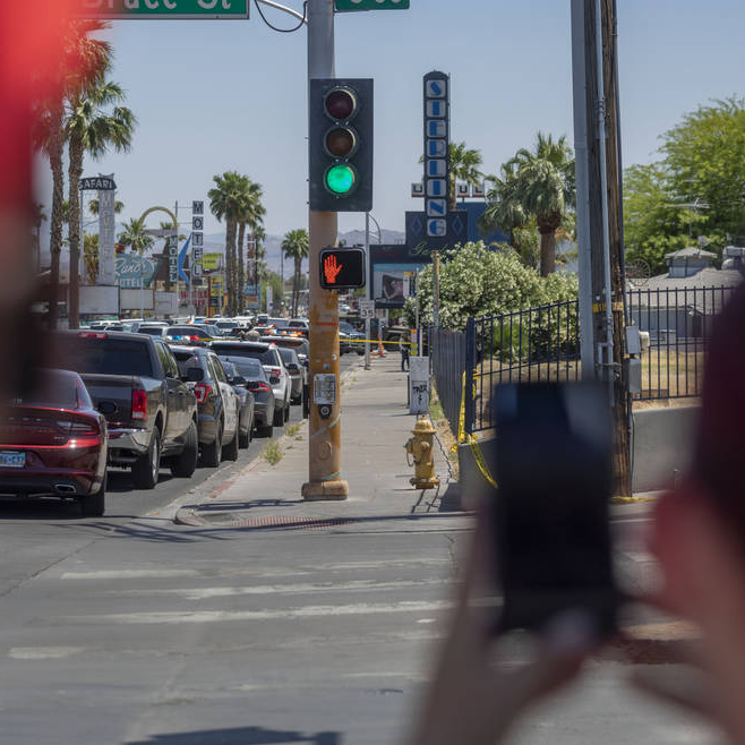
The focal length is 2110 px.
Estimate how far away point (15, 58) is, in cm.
125.7
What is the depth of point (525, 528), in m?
1.29
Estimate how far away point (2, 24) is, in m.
1.25
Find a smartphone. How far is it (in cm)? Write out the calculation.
Pixel: (554, 503)
Endpoints: (548, 384), (556, 611)
Apparent size = √((556 − 548)² + (611 − 384)²) = 227 px
Actual size ≈ 14.0 cm
Depth = focal length × actual size ÷ apparent size = 2110 × 14.0 ÷ 227 = 130.1 cm
